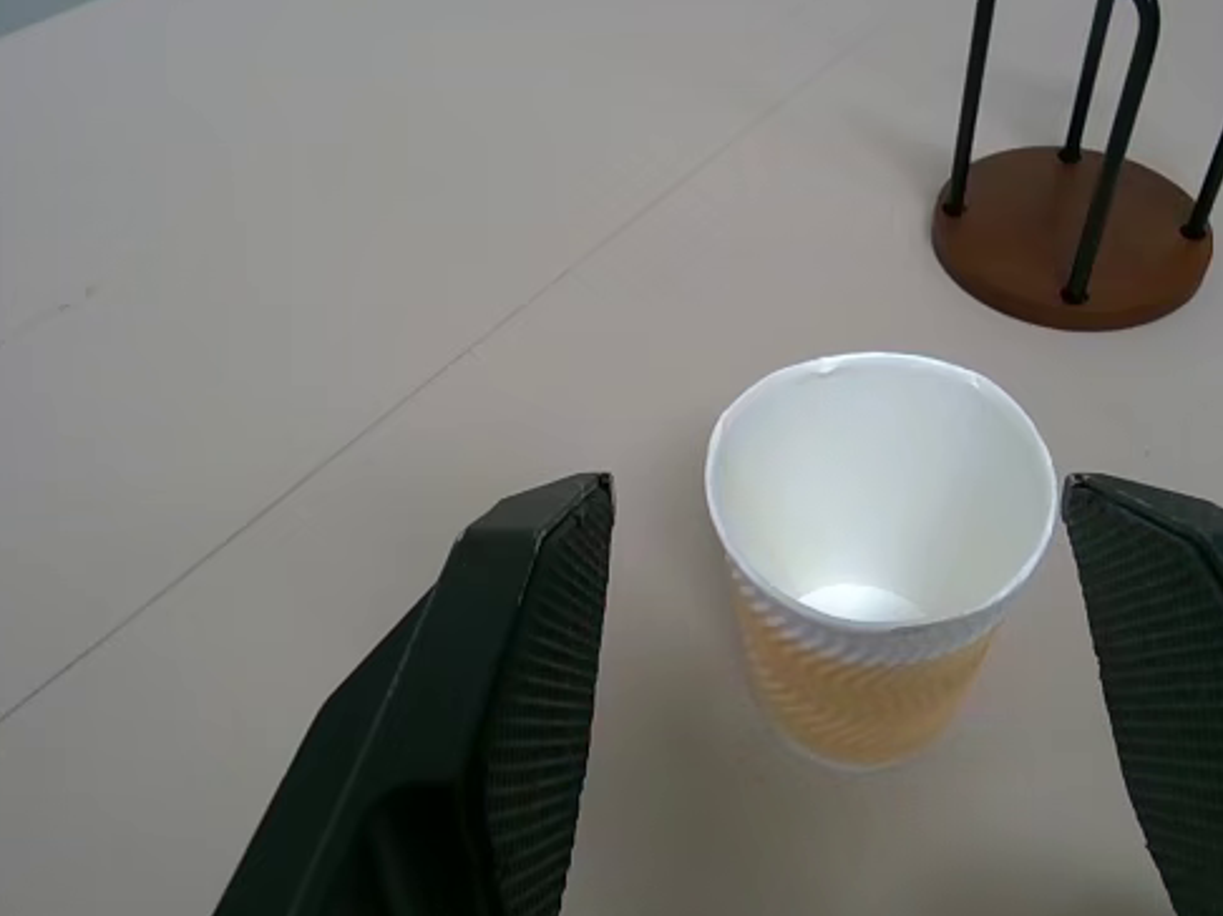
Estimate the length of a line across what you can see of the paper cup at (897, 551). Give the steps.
Real size: about 8.7 cm
Edge pixels: (848, 355), (941, 728)
Apparent size = sqrt((941 - 848)^2 + (728 - 355)^2) = 384 px
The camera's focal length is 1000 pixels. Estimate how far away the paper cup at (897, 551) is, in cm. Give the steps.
Distance = focal length * real size / apparent size = 1000 * 8.7 / 384 = 22.7 cm
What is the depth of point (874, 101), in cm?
43.4
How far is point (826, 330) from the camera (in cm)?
33.7
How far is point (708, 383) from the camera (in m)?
0.323
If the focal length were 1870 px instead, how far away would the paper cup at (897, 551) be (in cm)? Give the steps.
Distance = focal length * real size / apparent size = 1870 * 8.7 / 384 = 42.4 cm
